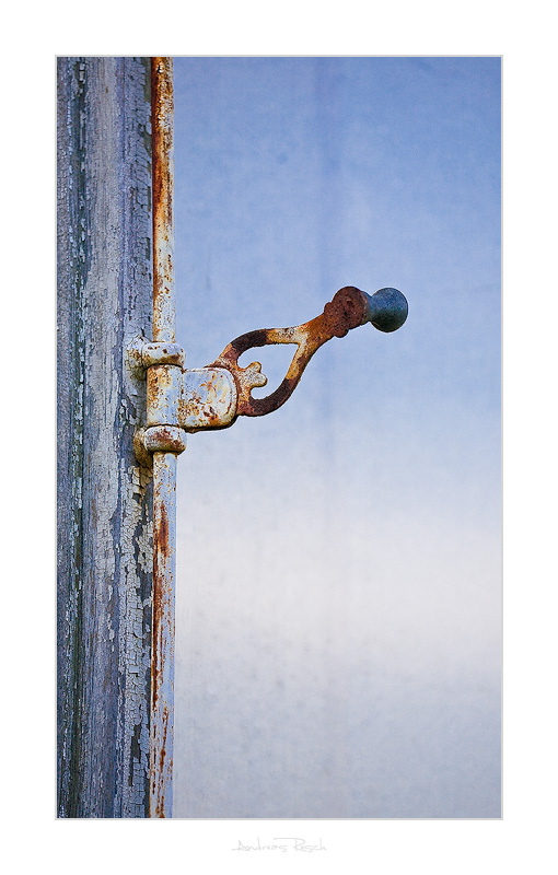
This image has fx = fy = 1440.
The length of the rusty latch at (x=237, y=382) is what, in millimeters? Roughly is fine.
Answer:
174
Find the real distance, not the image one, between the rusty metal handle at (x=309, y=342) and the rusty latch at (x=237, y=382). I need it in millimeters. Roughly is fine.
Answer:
49
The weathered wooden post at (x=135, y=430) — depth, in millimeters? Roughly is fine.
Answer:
831
